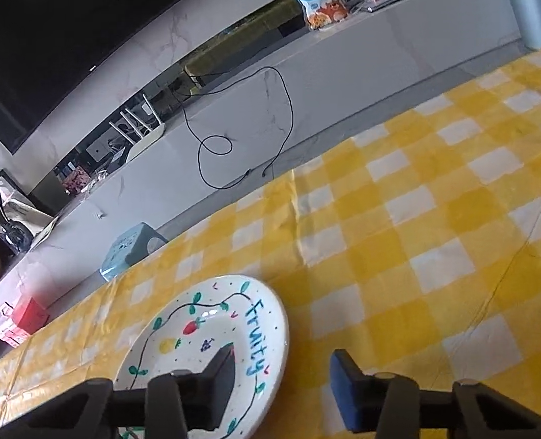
> Find the depth of the point at (235, 230).
31.5 cm
> By how much does the camera's distance to the point at (70, 312) exceed its distance to the point at (492, 121)?
18.0 cm
> Estimate the distance between the camera and the point at (530, 141).
19.7 cm
